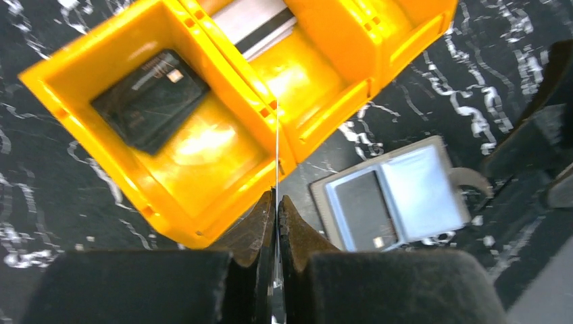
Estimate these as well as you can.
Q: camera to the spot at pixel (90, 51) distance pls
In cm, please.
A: 20.3 centimetres.
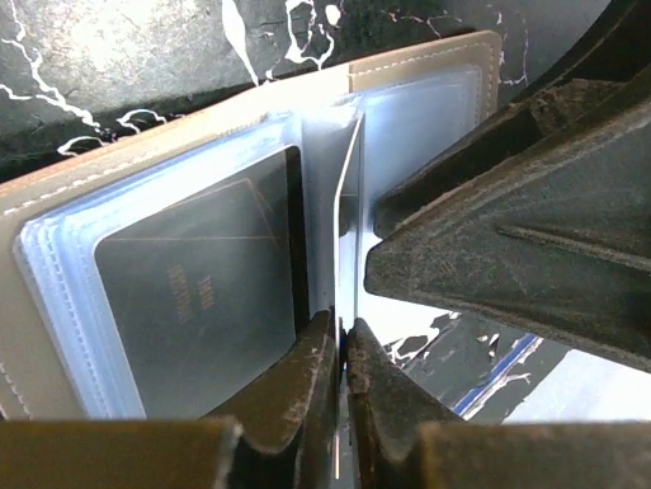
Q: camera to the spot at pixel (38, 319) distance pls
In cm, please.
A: 12.0 centimetres.
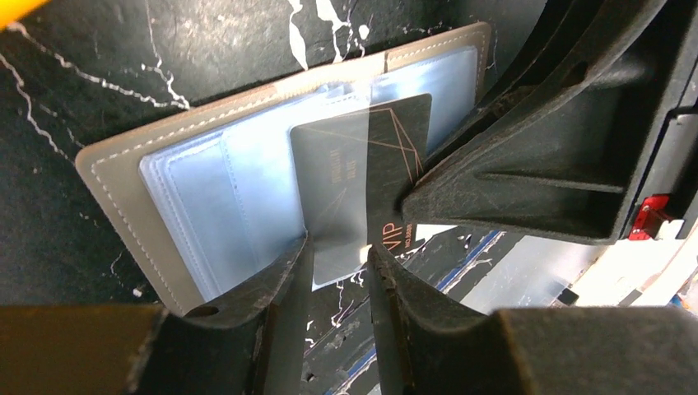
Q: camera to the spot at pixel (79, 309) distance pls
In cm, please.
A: 3.4 centimetres.
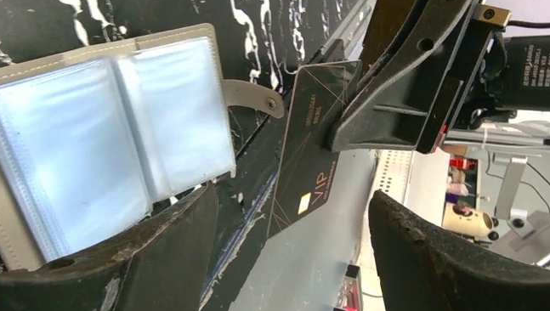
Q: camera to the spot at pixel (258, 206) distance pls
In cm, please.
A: 39.1 centimetres.
